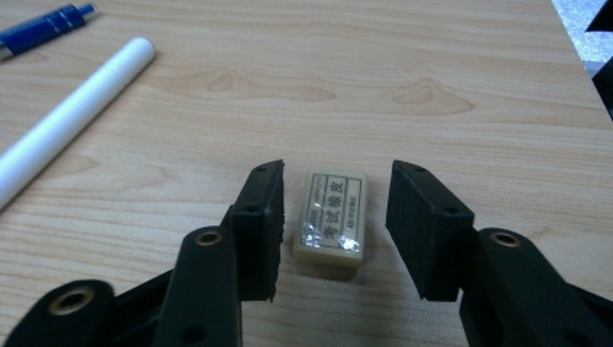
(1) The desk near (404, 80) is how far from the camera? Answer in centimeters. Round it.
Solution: About 16 cm from the camera.
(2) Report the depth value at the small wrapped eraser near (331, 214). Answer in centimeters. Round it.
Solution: Somewhere near 11 cm.
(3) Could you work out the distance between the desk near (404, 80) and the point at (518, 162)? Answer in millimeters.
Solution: They're about 66 mm apart.
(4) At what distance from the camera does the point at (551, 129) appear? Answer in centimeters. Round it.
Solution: Around 14 cm.
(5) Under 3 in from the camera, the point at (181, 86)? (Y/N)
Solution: N
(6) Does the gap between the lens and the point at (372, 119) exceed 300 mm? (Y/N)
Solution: N
